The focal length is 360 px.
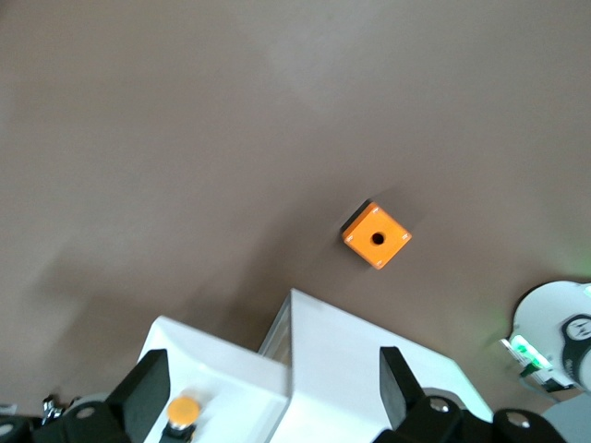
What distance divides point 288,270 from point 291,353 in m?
0.202

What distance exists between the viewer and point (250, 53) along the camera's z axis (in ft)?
1.775

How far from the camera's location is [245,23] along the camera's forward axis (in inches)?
20.83

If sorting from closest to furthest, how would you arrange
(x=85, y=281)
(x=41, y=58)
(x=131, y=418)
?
(x=131, y=418) < (x=41, y=58) < (x=85, y=281)

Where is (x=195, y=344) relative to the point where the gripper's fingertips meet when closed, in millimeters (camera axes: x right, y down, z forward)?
(-108, 82, 250)

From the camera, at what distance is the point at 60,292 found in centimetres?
64.9

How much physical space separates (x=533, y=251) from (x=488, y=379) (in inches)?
10.92

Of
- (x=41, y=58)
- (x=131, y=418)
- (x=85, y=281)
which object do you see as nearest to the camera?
(x=131, y=418)

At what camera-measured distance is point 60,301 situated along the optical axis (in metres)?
0.654

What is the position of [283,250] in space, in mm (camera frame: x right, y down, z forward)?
(-26, 49, 629)

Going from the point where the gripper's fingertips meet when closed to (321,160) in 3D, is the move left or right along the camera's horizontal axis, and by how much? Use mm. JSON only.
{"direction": "right", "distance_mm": 50}

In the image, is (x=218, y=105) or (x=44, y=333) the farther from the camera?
(x=44, y=333)

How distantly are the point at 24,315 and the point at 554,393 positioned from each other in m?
1.046

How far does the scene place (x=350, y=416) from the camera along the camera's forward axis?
0.386 meters

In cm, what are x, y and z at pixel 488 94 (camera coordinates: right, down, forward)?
(30.1, -20.2, 55.7)

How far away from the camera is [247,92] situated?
1.826 feet

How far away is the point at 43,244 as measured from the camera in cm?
62.3

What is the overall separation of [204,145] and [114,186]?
17.0 cm

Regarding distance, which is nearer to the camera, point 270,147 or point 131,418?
point 131,418

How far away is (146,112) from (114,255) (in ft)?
0.843

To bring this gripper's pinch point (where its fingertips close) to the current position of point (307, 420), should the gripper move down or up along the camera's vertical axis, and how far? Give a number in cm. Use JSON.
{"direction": "down", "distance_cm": 15.0}

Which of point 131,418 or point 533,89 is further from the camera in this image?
point 533,89

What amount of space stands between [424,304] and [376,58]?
434mm

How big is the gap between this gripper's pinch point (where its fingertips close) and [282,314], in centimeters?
46.8

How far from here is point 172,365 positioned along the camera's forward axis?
43.9cm

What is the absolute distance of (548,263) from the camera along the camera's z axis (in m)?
0.638

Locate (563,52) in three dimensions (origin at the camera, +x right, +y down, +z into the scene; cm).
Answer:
(40.6, -26.1, 54.0)
